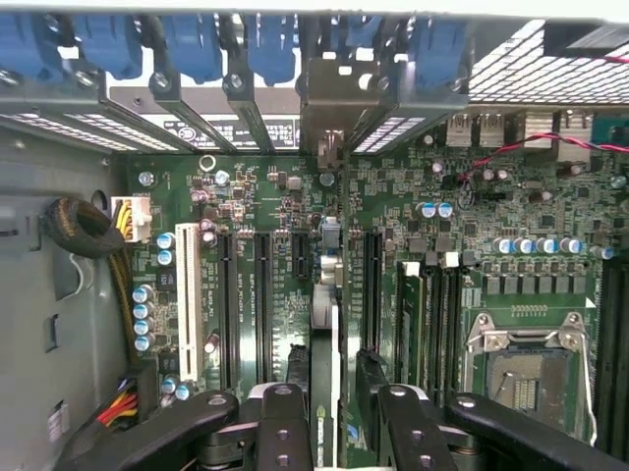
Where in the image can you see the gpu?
(329,294)

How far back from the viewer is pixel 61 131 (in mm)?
146

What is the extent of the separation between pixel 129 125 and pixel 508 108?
169 millimetres

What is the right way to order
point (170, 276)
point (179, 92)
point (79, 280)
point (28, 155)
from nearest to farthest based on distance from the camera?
point (179, 92)
point (28, 155)
point (79, 280)
point (170, 276)

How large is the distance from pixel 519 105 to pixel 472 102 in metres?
0.023

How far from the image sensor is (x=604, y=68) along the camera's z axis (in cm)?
13.6

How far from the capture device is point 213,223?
0.213 meters

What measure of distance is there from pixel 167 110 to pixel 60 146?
0.079 meters

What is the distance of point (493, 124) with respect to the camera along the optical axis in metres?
0.202

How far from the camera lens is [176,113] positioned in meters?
0.121

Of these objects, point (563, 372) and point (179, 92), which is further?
point (563, 372)

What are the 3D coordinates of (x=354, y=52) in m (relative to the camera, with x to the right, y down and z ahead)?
(0.011, -0.049, 0.100)

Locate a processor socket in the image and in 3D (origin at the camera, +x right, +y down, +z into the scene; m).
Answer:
[526,363], at (0.127, 0.074, 0.230)

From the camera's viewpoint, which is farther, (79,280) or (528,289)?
(528,289)

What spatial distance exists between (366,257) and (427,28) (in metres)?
0.141

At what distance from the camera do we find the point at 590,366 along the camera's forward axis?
0.766 ft

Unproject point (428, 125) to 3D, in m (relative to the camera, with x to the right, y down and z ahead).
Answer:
(0.040, -0.040, 0.135)

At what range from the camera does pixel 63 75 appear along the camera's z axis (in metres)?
0.101

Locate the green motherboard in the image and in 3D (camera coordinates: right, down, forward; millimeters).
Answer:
(285, 196), at (-16, -24, 218)

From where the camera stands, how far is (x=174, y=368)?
0.722 feet
